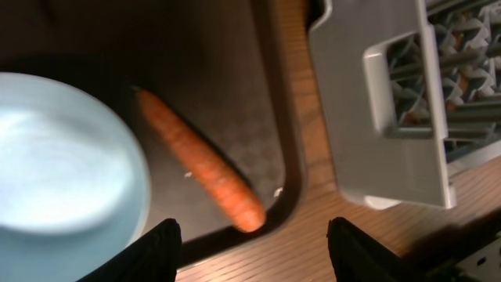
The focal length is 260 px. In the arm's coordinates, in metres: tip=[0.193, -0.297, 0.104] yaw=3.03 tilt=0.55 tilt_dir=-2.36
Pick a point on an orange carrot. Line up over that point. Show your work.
Orange carrot: pixel (199, 169)
Where the gripper would land: (205, 185)
Error right in the picture ~ -0.004 m
Error up in the picture ~ 0.012 m
Picture right, in the arm's axes = (cos(yaw), sin(yaw)) = (cos(3.03), sin(3.03)) = (-0.994, 0.111)
Picture up, in the arm's axes = (-sin(yaw), cos(yaw)) = (-0.111, -0.994)
Move = error right * picture right + error up * picture up = -0.004 * (-0.994, 0.111) + 0.012 * (-0.111, -0.994) = (0.003, -0.012) m
Target = tip + move = (0.193, -0.297) + (0.003, -0.012) = (0.196, -0.309) m
Length of the move = sqrt(0.003**2 + (-0.012)**2) = 0.012 m
Already lined up (within 0.02 m)? 0.012 < 0.02, so yes
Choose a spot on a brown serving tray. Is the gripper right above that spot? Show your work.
Brown serving tray: pixel (273, 117)
Where the gripper would land: (205, 185)
Error right in the picture ~ 0.062 m
Error up in the picture ~ 0.049 m
Picture right, in the arm's axes = (cos(yaw), sin(yaw)) = (cos(3.03), sin(3.03)) = (-0.994, 0.111)
Picture up, in the arm's axes = (-sin(yaw), cos(yaw)) = (-0.111, -0.994)
Move = error right * picture right + error up * picture up = 0.062 * (-0.994, 0.111) + 0.049 * (-0.111, -0.994) = (-0.067, -0.042) m
Target = tip + move = (0.193, -0.297) + (-0.067, -0.042) = (0.126, -0.339) m
Length of the move = sqrt((-0.067)**2 + (-0.042)**2) = 0.079 m
Lined up (within 0.02 m)? 0.079 >= 0.02, so no
